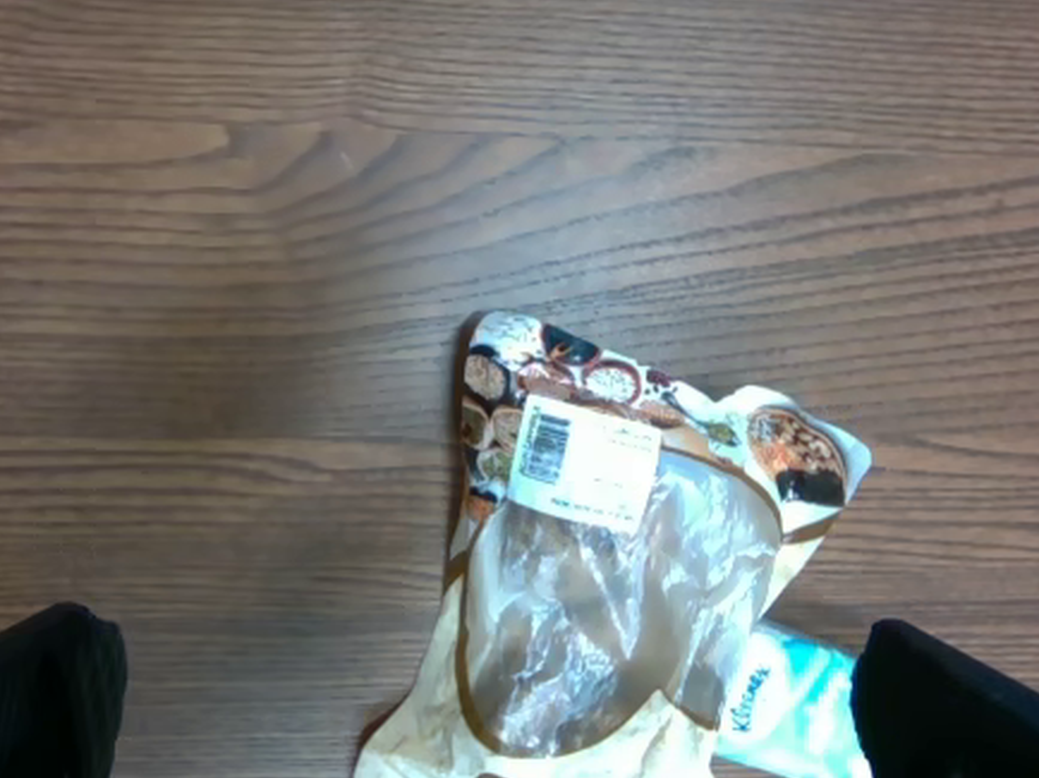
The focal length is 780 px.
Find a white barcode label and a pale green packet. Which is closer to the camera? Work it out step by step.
White barcode label: at (587, 451), depth ≈ 27.1 cm
Pale green packet: at (791, 731), depth ≈ 30.4 cm
Compare the depths: 27.1 < 30.4
Answer: white barcode label
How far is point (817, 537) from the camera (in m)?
0.29
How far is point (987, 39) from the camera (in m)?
0.33
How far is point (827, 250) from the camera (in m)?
0.33
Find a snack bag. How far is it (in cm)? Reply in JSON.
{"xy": [657, 496], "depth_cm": 27.1}
